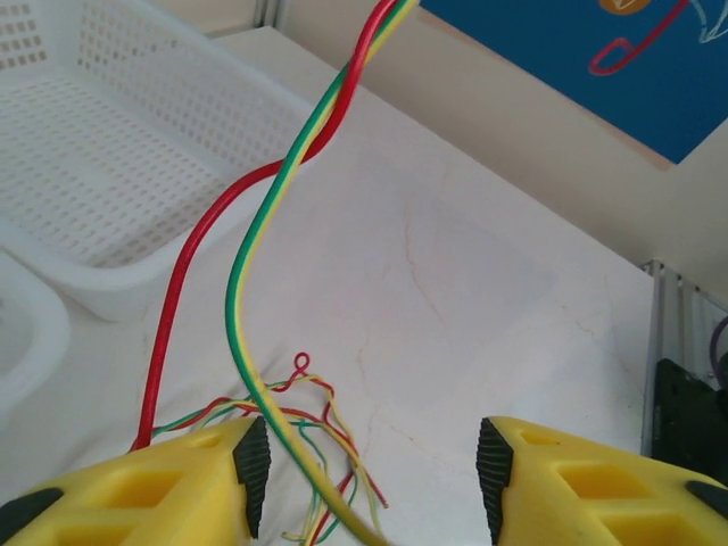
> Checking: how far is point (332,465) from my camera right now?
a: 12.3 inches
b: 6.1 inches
a
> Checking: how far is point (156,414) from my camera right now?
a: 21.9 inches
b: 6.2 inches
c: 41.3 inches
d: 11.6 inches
d
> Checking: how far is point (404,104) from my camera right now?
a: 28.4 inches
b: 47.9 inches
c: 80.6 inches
a
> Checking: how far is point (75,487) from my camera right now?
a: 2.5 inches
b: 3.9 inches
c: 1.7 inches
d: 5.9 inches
a
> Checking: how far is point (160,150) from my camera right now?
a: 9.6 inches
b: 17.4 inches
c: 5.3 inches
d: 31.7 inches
b
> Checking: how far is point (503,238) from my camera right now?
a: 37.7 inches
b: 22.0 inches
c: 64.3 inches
b
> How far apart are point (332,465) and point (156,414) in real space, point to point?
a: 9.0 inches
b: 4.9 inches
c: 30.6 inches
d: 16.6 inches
b
